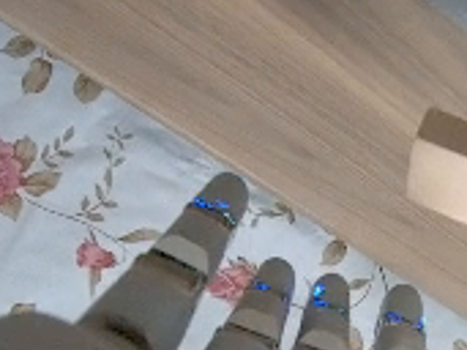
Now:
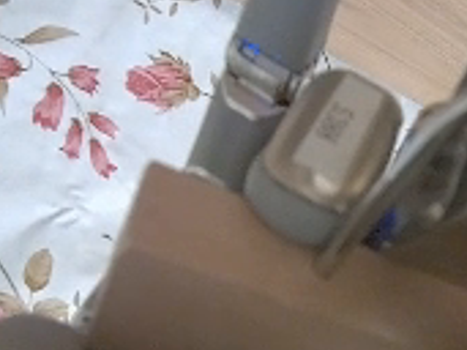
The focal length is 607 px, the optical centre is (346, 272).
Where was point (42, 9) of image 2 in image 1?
[142, 214]
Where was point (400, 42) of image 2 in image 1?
[457, 259]
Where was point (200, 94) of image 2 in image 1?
hidden
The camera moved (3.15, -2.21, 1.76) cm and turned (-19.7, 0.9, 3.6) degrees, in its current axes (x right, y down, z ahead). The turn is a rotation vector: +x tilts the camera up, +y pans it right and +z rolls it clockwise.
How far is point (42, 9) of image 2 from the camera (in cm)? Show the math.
Same point in image 1: (142, 214)
Lens distortion: small, but non-square pixels can throw off triangulation
Depth ≈ 39.2 cm
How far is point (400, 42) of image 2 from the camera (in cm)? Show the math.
Same point in image 1: (457, 259)
Lens distortion: small, but non-square pixels can throw off triangulation
Depth ≈ 37.3 cm
